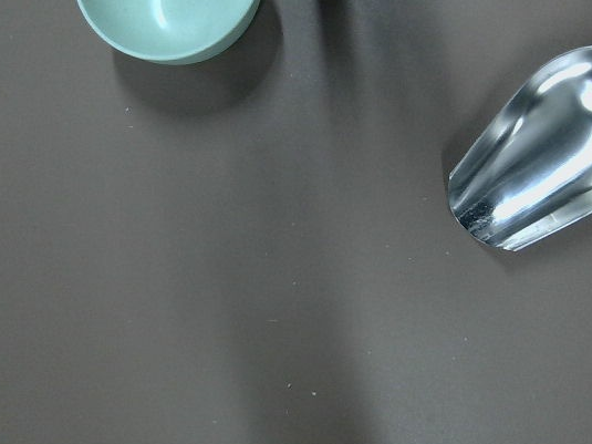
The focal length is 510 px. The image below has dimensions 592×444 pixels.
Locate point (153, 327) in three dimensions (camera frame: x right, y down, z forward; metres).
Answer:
(-0.110, 0.081, 0.397)

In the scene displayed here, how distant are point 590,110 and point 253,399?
309 millimetres

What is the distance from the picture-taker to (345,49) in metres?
0.381

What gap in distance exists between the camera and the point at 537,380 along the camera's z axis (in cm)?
34.7

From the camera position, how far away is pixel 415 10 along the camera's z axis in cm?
37.4

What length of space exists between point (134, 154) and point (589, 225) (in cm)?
33.8

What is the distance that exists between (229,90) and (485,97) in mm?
189

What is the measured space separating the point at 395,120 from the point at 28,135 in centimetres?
29.1

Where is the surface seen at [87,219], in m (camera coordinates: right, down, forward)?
(-0.163, -0.002, 0.410)

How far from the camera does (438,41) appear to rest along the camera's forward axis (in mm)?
370

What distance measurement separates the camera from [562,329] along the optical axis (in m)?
0.346

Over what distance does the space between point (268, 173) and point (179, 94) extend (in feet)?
0.305

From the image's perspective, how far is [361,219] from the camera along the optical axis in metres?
0.373

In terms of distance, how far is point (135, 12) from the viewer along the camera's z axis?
0.389m

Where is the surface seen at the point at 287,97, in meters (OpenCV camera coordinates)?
(-0.006, -0.093, 0.387)

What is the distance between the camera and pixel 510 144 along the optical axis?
1.106 ft

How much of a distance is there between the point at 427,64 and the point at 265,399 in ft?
0.897

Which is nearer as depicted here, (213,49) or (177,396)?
(213,49)

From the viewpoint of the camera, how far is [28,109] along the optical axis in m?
0.422

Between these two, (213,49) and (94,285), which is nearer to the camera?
(213,49)

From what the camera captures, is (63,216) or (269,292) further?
(63,216)
